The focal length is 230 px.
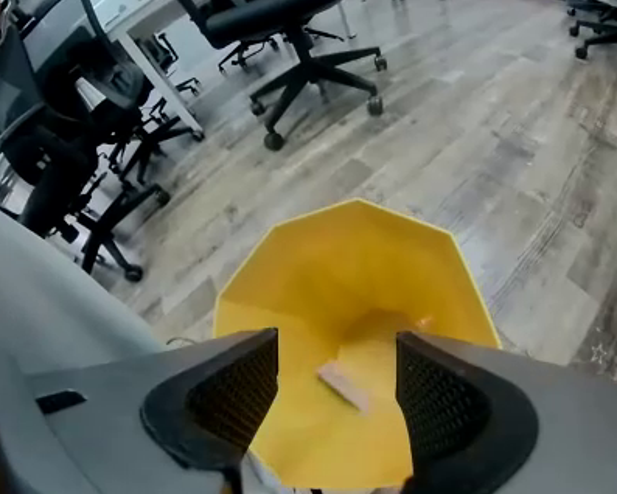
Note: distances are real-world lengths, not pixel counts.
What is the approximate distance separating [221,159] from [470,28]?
4.973 ft

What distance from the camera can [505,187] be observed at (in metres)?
0.413

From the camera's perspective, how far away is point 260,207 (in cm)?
70.5

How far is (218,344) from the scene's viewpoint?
92 mm

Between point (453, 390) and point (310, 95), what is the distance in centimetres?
115.3

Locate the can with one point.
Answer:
(353, 283)

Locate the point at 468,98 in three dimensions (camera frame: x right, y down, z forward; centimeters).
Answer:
(51.7, -47.5, 57.1)

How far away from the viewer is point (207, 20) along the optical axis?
1.484 ft

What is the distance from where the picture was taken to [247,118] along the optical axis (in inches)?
42.39

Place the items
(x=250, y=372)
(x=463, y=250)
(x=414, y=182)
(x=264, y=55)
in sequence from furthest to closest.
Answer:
1. (x=264, y=55)
2. (x=414, y=182)
3. (x=463, y=250)
4. (x=250, y=372)

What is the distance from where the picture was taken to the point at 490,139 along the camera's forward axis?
0.479m

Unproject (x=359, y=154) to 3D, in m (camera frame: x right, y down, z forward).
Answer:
(0.148, -0.269, 0.641)

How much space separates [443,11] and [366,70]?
42.90 inches

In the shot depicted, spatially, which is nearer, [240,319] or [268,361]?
[268,361]

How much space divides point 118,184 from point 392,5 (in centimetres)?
270.4

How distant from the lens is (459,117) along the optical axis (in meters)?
0.553

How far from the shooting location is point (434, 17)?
39.26 inches

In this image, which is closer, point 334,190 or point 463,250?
point 463,250
